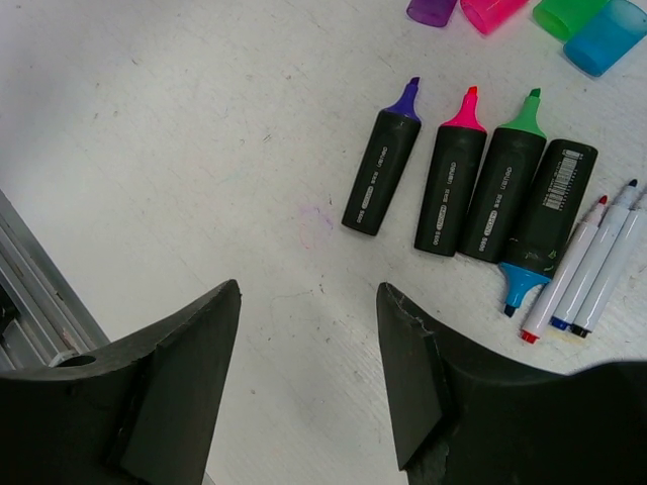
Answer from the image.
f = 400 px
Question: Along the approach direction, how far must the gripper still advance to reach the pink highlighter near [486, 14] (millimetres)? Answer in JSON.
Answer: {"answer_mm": 165}

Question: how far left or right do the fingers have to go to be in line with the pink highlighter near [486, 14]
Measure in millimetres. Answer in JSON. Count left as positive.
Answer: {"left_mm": -99}

